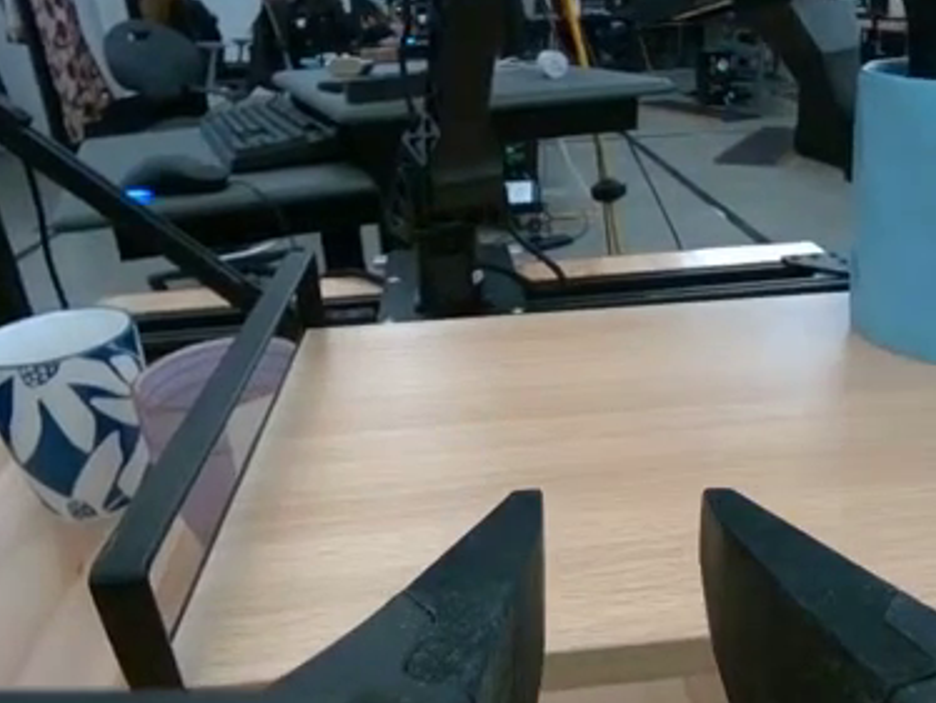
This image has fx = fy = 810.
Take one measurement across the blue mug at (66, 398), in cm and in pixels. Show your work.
Actual size ≈ 12.3 cm
Endpoints: (44, 316), (99, 518)
Apparent size = √((99 - 44)² + (518 - 316)²) = 209 px
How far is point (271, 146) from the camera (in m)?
1.03
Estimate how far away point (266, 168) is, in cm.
103.5
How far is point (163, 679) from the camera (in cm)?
16.3
